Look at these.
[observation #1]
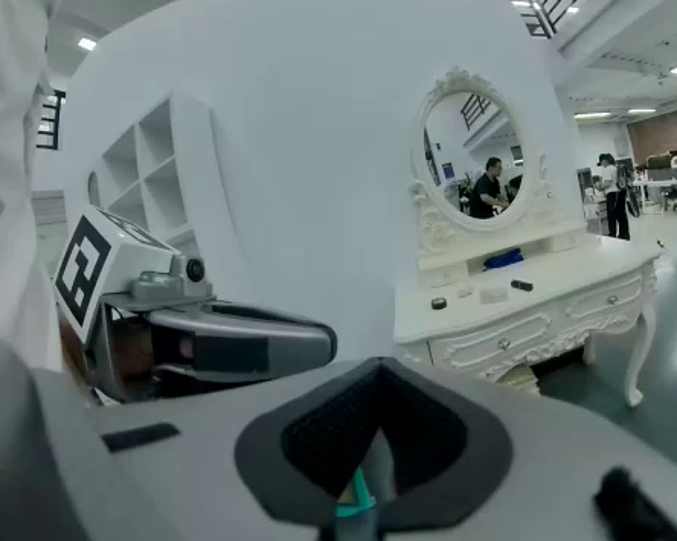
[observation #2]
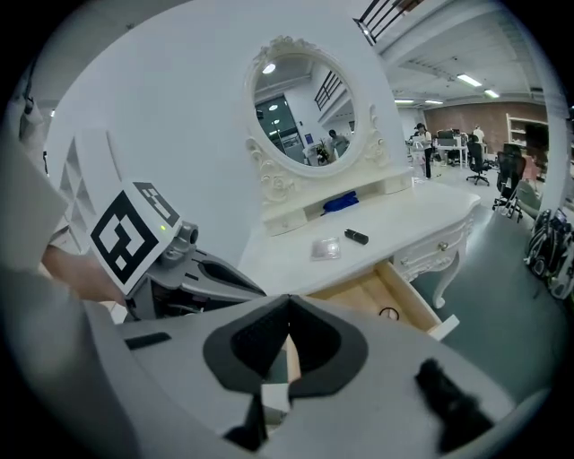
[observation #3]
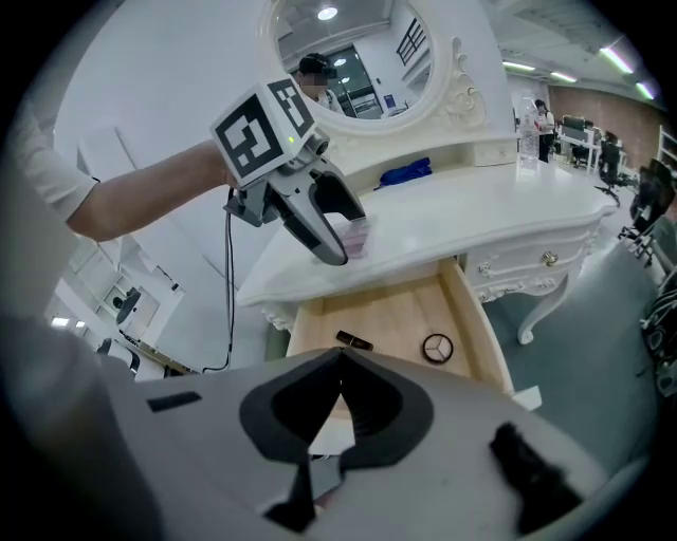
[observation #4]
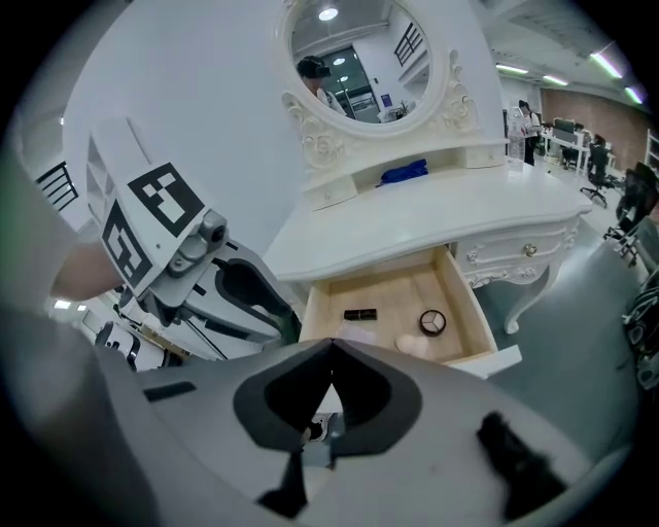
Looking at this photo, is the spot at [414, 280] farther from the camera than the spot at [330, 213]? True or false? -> false
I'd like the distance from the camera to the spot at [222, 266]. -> Depth: 13.9 centimeters.
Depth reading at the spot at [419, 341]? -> 22.7 centimeters, roughly.
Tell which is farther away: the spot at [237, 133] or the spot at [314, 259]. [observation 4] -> My answer is the spot at [237, 133].
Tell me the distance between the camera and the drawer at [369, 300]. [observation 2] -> The camera is 32.8 centimeters from the drawer at [369, 300].
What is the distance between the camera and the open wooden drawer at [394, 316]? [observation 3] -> Close to 30.9 centimeters.
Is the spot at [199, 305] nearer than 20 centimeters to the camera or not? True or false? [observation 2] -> true
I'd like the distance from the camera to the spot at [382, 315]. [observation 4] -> Around 32.4 centimeters.
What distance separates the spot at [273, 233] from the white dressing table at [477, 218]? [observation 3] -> Straight line: 75.2 centimeters.
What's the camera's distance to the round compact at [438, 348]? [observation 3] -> Approximately 21.9 centimeters.
